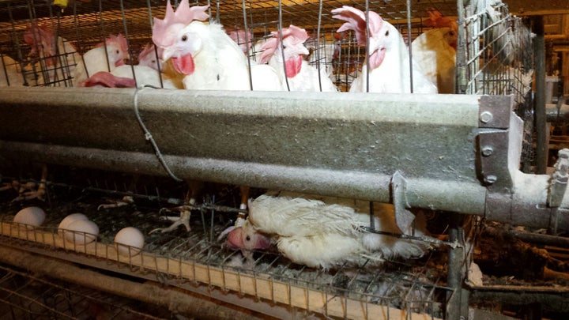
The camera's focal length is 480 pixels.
The white egg at 80,231 has a width of 4.6 cm.
From the lens, the thin wire tie is about 70.5 cm away.
